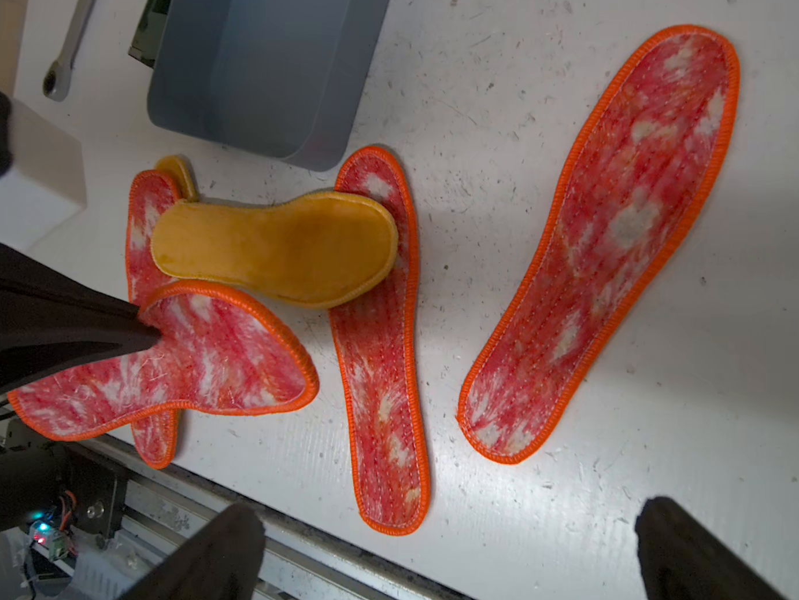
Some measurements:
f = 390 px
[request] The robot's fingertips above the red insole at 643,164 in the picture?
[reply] no
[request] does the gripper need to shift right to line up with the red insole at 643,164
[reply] yes
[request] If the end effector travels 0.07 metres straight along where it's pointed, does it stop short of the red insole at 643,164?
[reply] yes
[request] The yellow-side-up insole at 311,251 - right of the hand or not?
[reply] no
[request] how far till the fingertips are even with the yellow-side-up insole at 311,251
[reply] 0.202 metres
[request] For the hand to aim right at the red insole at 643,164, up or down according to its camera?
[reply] up
